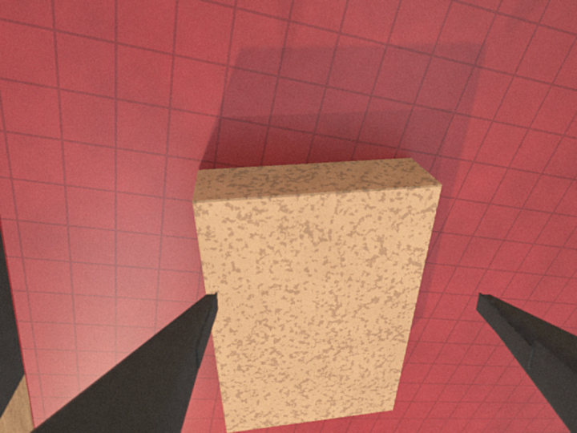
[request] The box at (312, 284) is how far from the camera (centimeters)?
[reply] 20.6
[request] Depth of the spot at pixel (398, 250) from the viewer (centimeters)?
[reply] 20.2
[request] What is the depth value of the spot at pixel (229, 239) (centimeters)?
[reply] 18.4
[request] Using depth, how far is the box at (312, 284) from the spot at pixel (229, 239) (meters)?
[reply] 0.054
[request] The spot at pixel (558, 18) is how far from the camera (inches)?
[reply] 7.5
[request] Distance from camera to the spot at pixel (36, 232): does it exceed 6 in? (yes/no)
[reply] yes
